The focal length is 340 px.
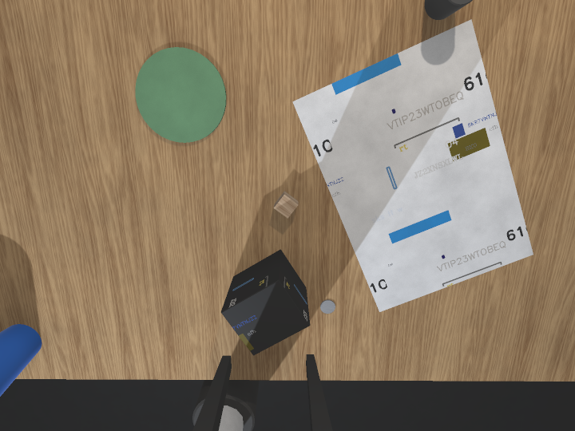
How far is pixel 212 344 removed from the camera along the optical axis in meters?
0.482

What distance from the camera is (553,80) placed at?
387 millimetres

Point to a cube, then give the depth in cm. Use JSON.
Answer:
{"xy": [286, 204], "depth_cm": 40.5}

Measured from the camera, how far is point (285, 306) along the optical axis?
36.6 centimetres

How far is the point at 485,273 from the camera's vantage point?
451mm

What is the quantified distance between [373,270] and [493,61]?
0.911ft

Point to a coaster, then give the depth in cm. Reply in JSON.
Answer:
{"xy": [180, 95], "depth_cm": 38.9}

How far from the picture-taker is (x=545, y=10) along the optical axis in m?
0.368

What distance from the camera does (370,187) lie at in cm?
42.0

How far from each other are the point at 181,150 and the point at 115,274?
191mm

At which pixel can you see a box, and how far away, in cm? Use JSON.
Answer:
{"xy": [267, 303], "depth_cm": 36.5}

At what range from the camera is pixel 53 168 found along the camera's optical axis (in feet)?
1.364

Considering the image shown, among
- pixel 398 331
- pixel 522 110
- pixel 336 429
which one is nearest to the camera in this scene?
pixel 522 110

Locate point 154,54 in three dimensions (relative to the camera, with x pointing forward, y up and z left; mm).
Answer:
(377, 177, 146)

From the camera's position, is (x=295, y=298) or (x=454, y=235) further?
(x=454, y=235)

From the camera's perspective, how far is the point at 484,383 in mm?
1424

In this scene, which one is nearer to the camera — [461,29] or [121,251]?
[461,29]

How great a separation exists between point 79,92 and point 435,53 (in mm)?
403

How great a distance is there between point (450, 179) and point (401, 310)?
183 millimetres

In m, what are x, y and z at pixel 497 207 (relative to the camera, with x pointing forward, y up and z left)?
(0.426, 0.010, -0.260)

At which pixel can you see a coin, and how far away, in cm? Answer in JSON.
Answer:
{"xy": [327, 306], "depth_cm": 46.3}
